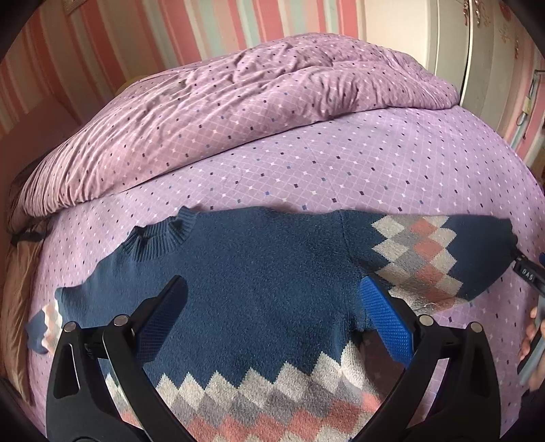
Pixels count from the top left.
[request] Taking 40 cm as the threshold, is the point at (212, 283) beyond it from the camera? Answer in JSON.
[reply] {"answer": false}
